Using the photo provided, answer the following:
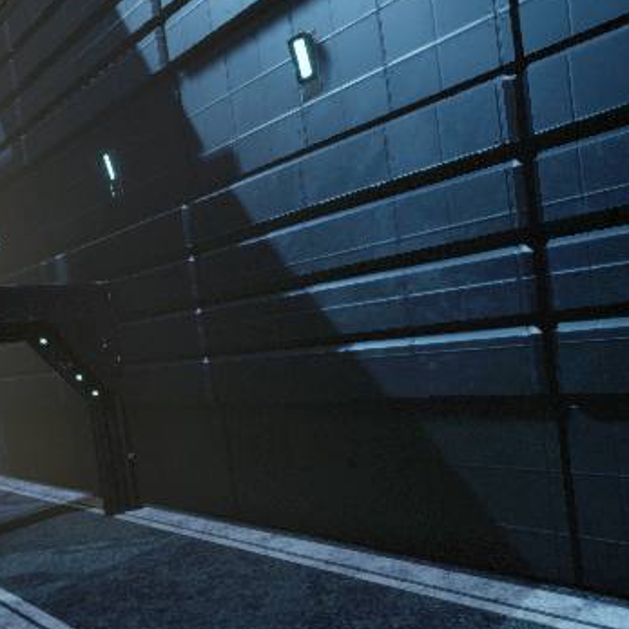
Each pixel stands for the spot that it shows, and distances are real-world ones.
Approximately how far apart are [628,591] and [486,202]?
4593 millimetres

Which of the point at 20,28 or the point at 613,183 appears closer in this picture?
the point at 613,183

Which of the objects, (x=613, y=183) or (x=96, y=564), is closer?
(x=613, y=183)

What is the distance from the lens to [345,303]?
8261mm

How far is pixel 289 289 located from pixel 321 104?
275cm

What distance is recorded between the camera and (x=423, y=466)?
25.8 feet

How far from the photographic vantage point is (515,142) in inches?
261

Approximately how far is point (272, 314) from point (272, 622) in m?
4.47

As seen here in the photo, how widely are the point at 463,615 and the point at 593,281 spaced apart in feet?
12.9

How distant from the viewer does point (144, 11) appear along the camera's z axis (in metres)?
10.8

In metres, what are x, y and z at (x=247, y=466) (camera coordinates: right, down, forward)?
(-1.22, 2.77, 10.24)

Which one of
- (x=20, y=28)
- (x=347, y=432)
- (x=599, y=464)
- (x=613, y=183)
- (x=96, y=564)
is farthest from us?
(x=20, y=28)

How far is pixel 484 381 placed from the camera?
6.97 m

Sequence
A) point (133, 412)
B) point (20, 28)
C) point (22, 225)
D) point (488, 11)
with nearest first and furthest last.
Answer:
1. point (488, 11)
2. point (133, 412)
3. point (20, 28)
4. point (22, 225)

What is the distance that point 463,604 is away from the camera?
21.7 ft

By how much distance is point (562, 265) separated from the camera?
6317 mm

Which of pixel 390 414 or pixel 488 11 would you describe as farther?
pixel 390 414

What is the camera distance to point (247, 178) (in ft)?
31.2

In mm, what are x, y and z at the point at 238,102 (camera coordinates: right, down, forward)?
(-1262, -3417, 9683)

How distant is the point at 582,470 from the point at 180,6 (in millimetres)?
9610

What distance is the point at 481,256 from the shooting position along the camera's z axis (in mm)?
6950

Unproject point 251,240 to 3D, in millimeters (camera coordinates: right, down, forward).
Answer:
(-1048, -1170, 9497)

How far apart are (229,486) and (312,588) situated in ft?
11.6
